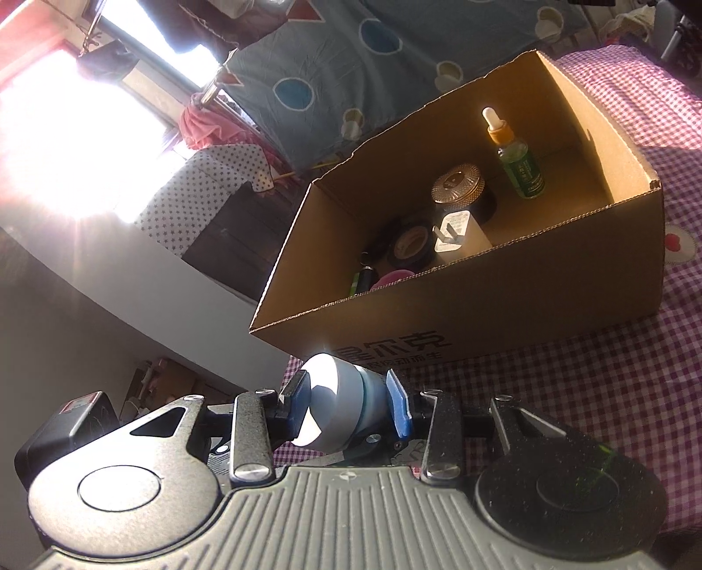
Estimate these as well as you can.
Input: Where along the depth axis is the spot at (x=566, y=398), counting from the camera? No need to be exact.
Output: approx. 16cm
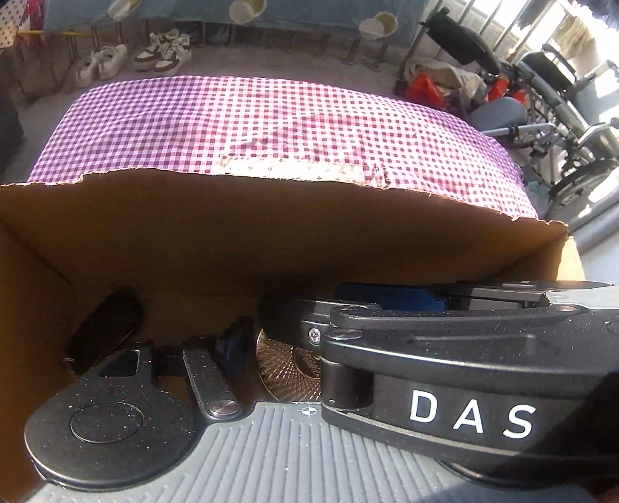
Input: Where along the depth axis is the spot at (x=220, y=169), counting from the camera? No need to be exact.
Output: approx. 21cm
